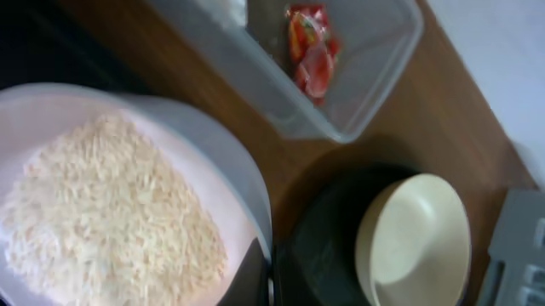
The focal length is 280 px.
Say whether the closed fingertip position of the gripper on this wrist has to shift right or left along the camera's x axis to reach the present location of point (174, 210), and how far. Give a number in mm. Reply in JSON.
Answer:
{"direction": "left", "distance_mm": 43}

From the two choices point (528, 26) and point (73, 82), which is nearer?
point (73, 82)

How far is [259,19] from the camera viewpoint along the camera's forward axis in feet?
1.005

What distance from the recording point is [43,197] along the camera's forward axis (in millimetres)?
117

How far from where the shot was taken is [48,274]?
120 mm

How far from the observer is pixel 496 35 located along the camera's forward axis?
45.1 centimetres

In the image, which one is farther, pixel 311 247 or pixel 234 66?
pixel 311 247

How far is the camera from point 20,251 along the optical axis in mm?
116

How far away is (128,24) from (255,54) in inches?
5.29

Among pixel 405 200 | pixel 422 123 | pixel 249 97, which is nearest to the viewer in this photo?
pixel 249 97

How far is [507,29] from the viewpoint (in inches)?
17.17

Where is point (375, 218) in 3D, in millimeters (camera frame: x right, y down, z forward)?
(118, 75, 318)

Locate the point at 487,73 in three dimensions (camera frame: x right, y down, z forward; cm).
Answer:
(39.6, -14.9, 50.6)

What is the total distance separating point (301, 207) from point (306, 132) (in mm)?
107

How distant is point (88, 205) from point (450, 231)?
455 mm

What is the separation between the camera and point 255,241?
87mm

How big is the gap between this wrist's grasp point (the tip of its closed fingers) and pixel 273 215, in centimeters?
21.3

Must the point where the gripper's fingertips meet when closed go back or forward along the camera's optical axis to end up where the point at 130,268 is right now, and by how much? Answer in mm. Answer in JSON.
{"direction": "forward", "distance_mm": 31}

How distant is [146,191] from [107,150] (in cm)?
2.3

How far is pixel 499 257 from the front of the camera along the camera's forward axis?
0.497 meters

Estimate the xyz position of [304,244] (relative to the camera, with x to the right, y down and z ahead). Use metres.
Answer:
(0.035, 0.104, 0.317)

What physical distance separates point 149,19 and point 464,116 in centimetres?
53.5

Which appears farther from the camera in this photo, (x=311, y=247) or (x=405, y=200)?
(x=405, y=200)

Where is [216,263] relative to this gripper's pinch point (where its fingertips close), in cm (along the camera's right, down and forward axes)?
(-2.5, 1.7, 3.1)

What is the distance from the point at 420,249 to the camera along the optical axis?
16.33 inches

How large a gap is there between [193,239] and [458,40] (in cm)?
57.2

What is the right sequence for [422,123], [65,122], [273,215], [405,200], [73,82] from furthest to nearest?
[422,123] > [405,200] > [273,215] > [73,82] > [65,122]
